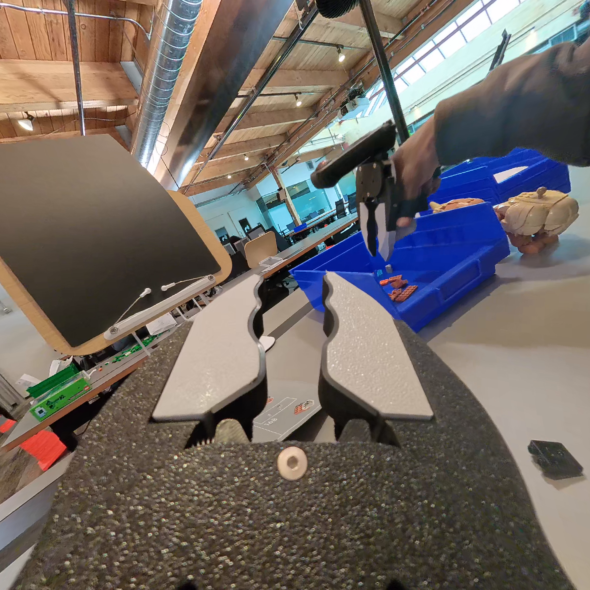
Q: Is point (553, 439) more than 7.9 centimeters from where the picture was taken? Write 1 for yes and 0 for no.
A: 1
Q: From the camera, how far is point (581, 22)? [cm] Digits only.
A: 391.9
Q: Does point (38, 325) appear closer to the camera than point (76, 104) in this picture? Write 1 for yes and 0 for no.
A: 1
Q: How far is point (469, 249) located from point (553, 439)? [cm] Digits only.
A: 29.0
